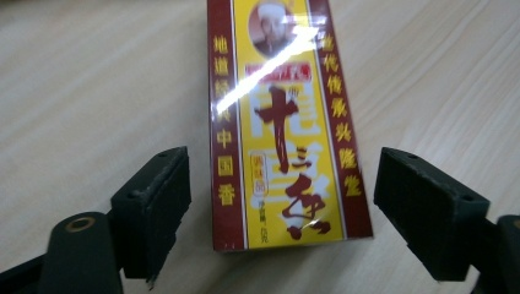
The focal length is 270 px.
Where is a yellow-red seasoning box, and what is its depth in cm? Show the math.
Location: (286, 129)
Endpoints: (210, 126), (351, 122)
Size in pixels = √((351 - 210)² + (126 - 122)²) = 141 px
True size ≈ 5.9 cm
Distance from the camera = focal length × true size / size in pixels = 270 × 5.9 / 141 = 11.3 cm
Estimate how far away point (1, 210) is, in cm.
11.6
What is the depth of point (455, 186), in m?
0.067
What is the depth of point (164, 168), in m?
0.076
